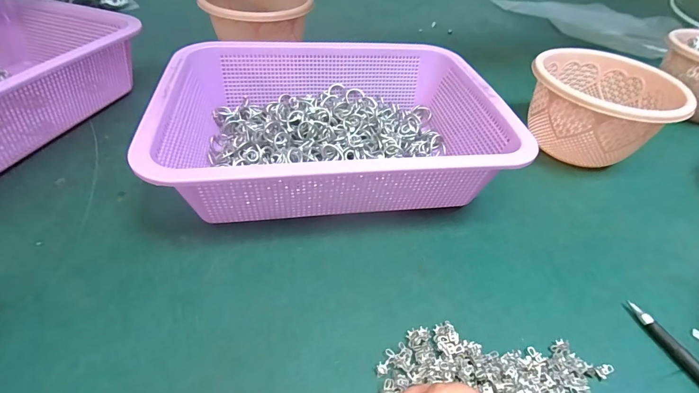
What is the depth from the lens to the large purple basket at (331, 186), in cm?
34.0
